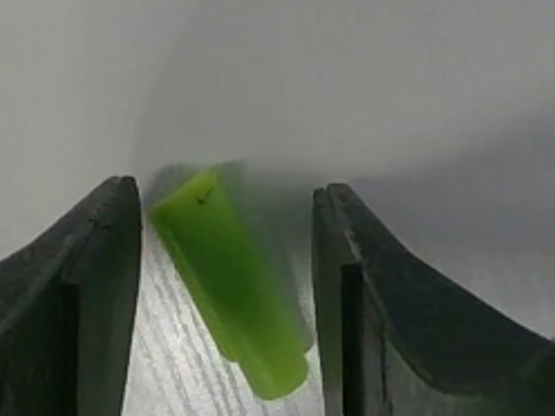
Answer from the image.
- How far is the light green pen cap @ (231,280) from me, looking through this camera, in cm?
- 15.2 centimeters
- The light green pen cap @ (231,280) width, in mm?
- 14 millimeters
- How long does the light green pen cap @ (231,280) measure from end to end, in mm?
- 42 millimeters
